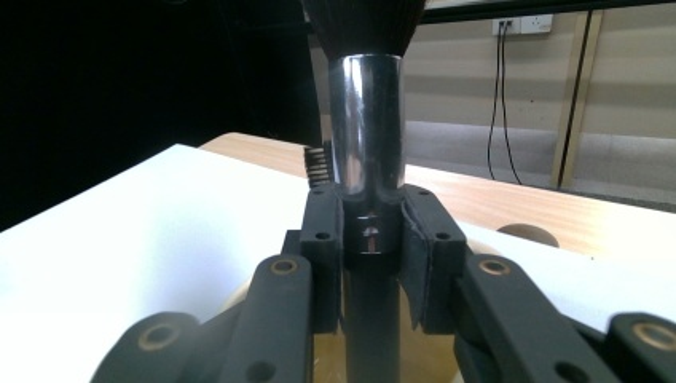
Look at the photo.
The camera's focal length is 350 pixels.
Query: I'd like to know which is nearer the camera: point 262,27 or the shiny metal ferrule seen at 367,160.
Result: the shiny metal ferrule seen at 367,160
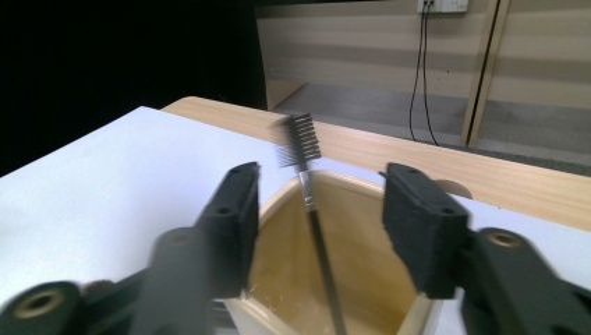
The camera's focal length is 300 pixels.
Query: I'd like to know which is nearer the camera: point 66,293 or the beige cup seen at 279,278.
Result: point 66,293
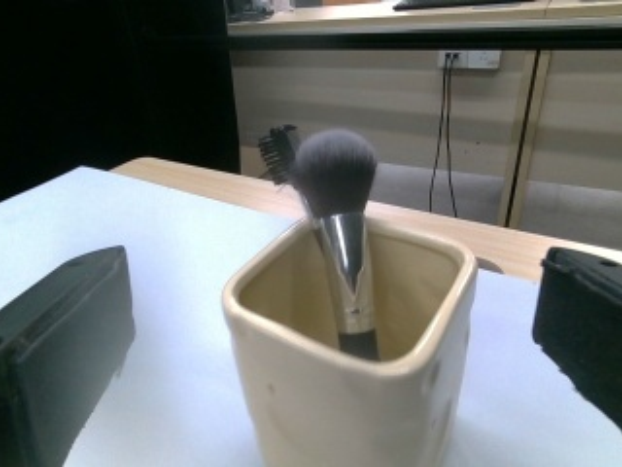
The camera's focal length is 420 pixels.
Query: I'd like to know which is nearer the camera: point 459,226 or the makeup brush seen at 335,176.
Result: the makeup brush seen at 335,176
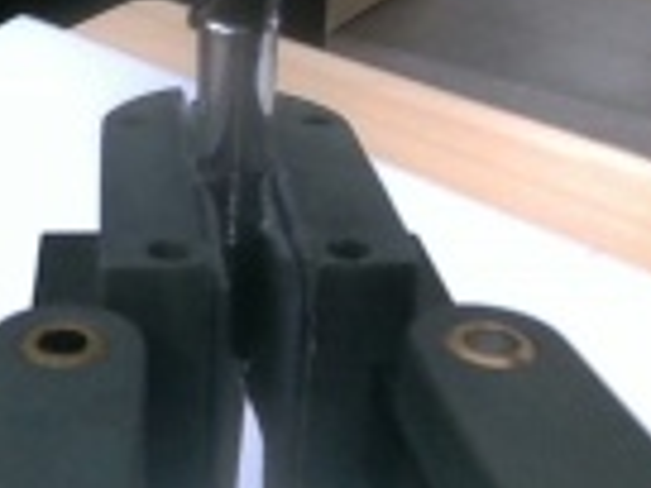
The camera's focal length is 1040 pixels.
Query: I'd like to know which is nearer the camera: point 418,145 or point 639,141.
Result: point 418,145
